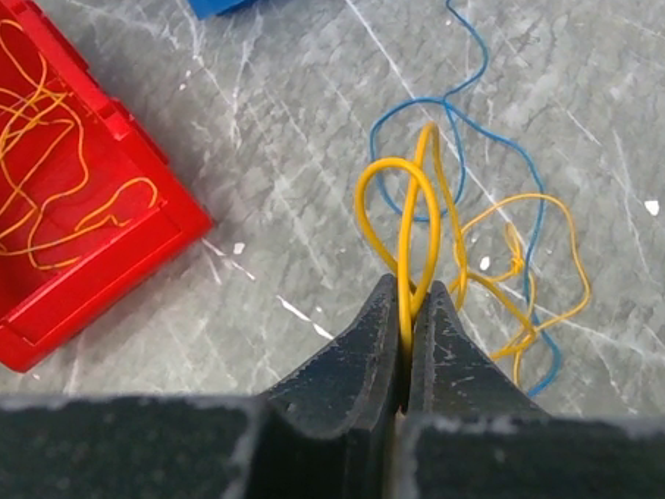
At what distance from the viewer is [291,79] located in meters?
0.42

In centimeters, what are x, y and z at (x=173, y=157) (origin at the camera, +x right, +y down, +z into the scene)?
(-9.5, -5.7, 41.0)

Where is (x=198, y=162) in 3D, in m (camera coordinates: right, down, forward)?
(-0.080, -0.054, 0.407)

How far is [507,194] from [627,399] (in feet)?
0.44

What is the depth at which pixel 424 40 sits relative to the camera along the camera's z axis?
0.41 m

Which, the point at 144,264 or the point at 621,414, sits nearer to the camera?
the point at 621,414

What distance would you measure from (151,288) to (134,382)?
52 millimetres

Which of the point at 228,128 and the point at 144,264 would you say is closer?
the point at 144,264

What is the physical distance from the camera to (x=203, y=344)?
14.45 inches

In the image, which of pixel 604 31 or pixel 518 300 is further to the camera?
pixel 604 31

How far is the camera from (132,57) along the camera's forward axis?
0.44m

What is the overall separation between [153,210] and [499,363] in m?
0.20

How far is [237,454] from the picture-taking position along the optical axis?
1.38 inches

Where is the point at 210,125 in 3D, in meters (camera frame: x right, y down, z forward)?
(-0.074, -0.079, 0.415)

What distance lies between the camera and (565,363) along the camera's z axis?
329mm

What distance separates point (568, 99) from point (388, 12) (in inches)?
5.38

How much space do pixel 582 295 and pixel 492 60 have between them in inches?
6.50

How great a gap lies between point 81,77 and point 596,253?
0.956 feet

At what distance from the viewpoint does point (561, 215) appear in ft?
1.17

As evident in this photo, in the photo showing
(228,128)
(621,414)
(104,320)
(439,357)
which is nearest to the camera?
(439,357)

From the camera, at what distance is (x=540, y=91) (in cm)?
38.6

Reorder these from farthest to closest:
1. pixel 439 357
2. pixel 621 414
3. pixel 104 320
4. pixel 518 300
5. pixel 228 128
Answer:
1. pixel 228 128
2. pixel 104 320
3. pixel 518 300
4. pixel 621 414
5. pixel 439 357

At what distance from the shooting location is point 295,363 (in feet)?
1.17
